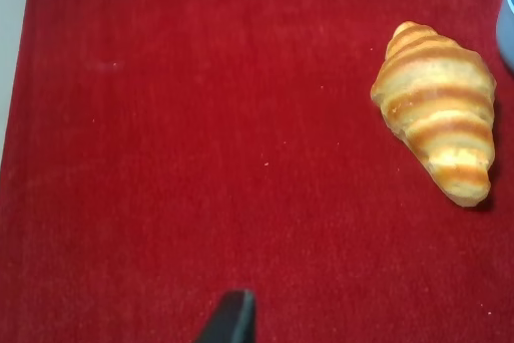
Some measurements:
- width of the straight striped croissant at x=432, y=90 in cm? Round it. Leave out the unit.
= 7
